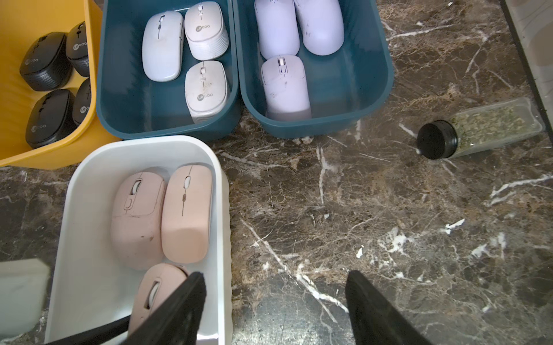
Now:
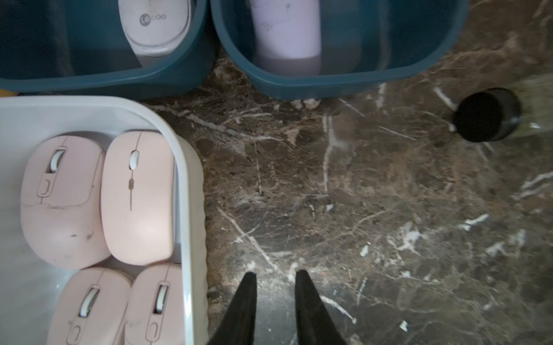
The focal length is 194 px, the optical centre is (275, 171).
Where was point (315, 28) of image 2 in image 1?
[304, 93]
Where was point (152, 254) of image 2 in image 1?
[195, 250]
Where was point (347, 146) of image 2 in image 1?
[336, 169]
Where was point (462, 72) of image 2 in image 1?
[418, 112]
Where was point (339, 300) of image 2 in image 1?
[342, 299]
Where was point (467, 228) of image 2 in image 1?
[448, 232]
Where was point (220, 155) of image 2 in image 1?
[242, 179]
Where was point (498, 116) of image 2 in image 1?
[442, 139]
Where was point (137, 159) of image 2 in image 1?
[189, 181]
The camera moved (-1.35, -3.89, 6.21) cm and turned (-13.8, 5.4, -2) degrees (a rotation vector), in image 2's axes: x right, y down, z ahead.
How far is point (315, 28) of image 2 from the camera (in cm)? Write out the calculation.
Match in image 1: (304, 93)
Lens distortion: small, but non-square pixels can throw off triangulation
Depth ≈ 15.6 cm
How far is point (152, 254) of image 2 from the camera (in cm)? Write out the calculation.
Match in image 1: (195, 250)
Lens distortion: small
Without the rotation = (195, 250) rotated by (13.8, -5.4, 2) degrees = (177, 199)
Shift in y = 199 − 254 = -55 px
Pixels from centre = 199 − 171 = 28 px
Depth = (focal length × move down − pixels from centre × move ahead) / shift = (194 × (-3.89) − 28 × 6.21) / (-55) = (-754.66 − 173.88) / (-55) = -928.54 / (-55) = 16.9 cm
